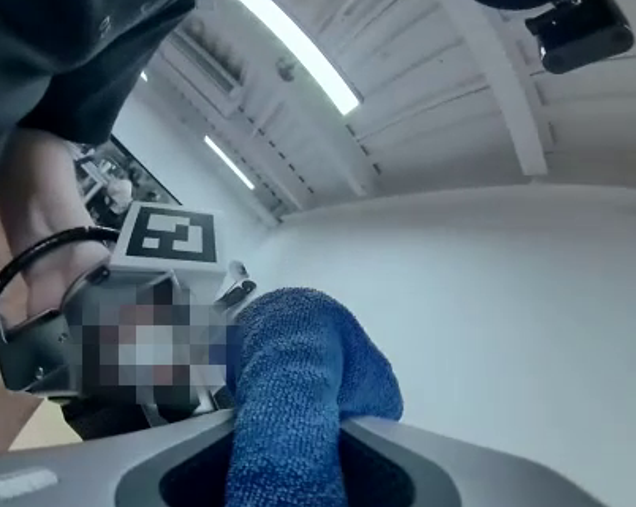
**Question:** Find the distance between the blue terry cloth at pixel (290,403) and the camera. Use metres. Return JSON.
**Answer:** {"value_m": 0.07}

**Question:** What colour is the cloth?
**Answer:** Blue

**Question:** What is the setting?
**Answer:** An indoor room with white walls

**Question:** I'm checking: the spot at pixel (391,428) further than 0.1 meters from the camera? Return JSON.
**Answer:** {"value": false}

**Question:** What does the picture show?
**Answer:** A gripper camera view of a cloth held in the jaws, with a person's arm, a device bearing a black-and-white square marker, and a ceiling with strip lights.

